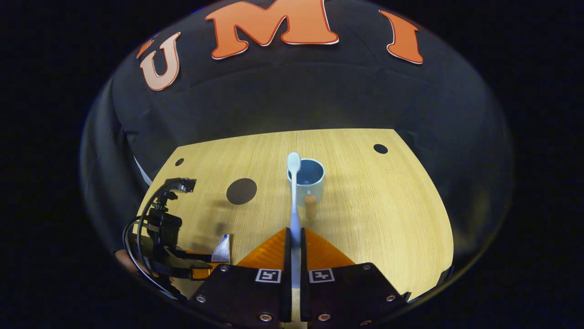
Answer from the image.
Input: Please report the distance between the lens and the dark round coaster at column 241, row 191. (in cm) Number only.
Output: 38.9
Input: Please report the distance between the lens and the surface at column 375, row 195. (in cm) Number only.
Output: 32.5
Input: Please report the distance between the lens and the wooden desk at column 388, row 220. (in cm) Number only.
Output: 27.0
